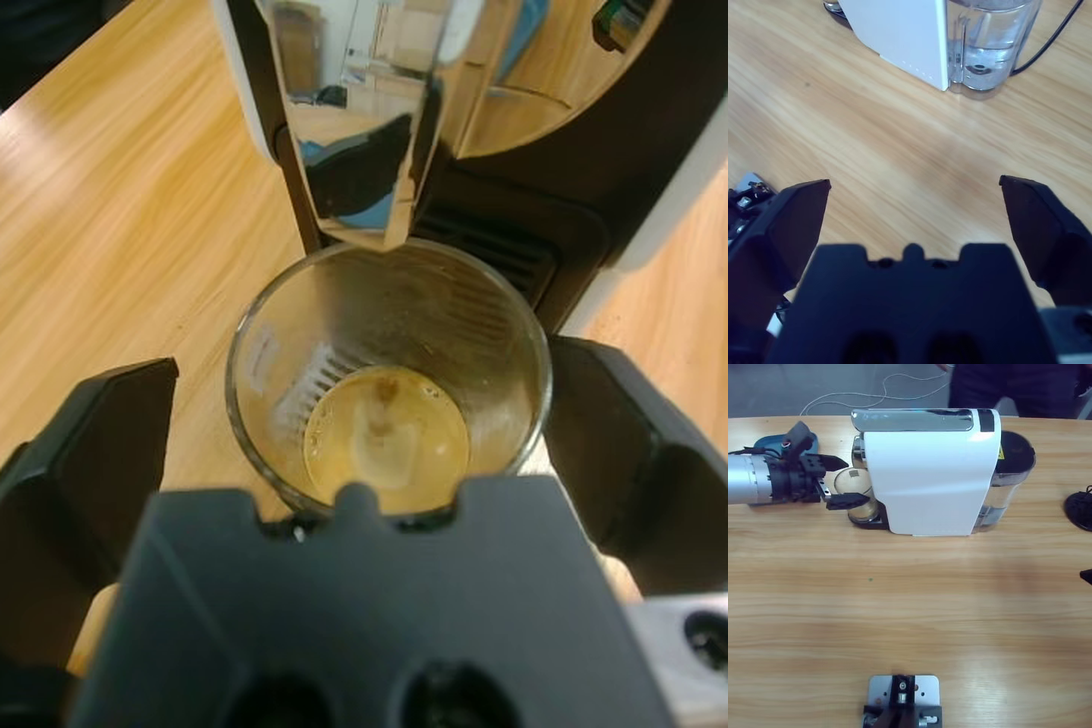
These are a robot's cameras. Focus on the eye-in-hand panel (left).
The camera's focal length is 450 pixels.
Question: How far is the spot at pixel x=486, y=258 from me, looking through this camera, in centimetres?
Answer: 11.7

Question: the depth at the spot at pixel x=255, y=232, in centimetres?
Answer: 26.5

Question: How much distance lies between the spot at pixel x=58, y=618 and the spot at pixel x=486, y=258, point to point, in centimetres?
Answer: 11.7

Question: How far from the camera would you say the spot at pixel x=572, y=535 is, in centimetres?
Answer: 5.1

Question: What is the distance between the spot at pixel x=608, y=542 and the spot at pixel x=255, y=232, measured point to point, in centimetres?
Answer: 23.8

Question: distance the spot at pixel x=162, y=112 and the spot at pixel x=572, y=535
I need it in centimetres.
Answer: 36.8

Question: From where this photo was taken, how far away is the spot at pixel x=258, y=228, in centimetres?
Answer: 26.7

